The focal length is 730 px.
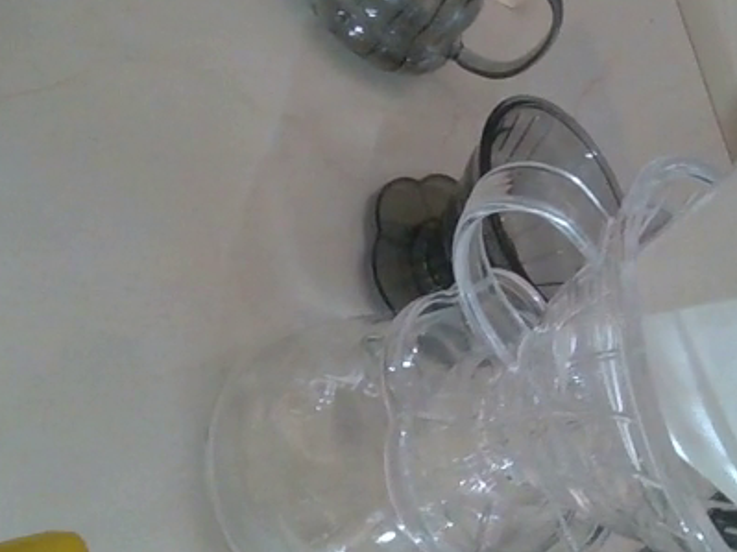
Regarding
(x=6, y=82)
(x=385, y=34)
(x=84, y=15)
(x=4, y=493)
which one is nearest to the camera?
(x=4, y=493)

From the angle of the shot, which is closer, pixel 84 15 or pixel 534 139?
pixel 84 15

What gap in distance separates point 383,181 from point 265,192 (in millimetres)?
69

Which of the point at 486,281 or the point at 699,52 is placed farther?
the point at 699,52

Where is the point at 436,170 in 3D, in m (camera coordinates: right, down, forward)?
(0.036, -0.055, 0.382)

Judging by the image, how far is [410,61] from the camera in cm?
36.1

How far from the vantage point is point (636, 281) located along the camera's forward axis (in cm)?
13.3

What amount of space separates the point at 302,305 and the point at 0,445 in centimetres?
12.0

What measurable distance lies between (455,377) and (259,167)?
0.494 feet

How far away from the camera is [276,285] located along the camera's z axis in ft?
0.968

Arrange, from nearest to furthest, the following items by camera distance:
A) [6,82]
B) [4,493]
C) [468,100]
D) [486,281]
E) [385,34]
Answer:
1. [486,281]
2. [4,493]
3. [6,82]
4. [385,34]
5. [468,100]

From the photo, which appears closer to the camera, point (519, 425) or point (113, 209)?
point (519, 425)

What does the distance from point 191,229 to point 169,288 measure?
0.085 ft

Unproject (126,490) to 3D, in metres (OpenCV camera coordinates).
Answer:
(-0.076, 0.068, 0.235)

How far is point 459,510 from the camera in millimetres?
180

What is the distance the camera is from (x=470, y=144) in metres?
0.409

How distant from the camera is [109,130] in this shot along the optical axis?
27.0 centimetres

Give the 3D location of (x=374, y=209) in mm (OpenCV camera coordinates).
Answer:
(3, -31, 344)

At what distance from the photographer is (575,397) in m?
0.148

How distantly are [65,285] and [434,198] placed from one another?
173 mm

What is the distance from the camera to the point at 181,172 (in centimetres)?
28.3

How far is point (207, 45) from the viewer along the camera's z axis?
1.014 ft

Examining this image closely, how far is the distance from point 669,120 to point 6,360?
559 mm
